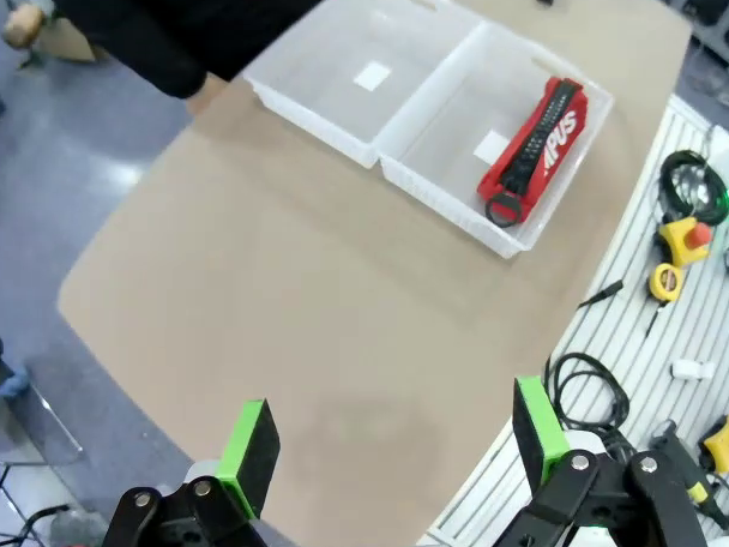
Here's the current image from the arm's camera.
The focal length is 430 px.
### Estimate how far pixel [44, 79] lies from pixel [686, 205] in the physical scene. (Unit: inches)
Approx. 115.7 inches.

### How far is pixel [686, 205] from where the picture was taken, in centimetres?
Approx. 65.5 centimetres.

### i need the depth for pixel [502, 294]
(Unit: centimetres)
Approx. 51.5 centimetres.

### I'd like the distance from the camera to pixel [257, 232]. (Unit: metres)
Approx. 0.548 metres.

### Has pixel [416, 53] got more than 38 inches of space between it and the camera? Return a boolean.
False

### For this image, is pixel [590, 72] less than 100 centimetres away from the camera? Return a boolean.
True

